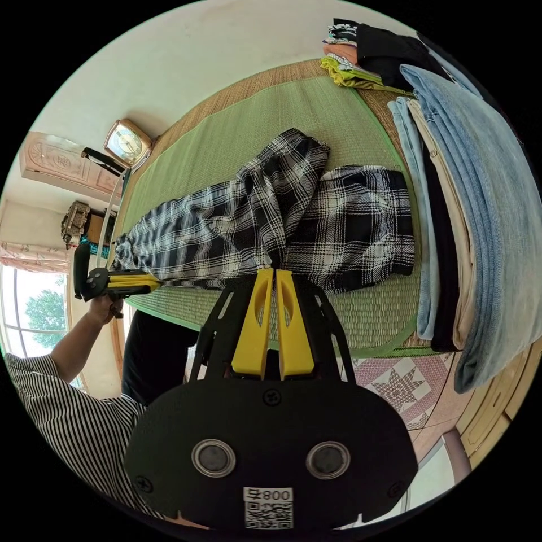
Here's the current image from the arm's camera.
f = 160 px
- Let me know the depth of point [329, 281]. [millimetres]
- roughly 179 mm
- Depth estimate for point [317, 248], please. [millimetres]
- roughly 191 mm
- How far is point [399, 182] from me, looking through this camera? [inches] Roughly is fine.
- roughly 5 in
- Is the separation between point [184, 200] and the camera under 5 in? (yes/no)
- no
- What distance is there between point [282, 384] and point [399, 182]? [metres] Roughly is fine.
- roughly 0.23 m
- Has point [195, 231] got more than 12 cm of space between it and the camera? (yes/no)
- yes
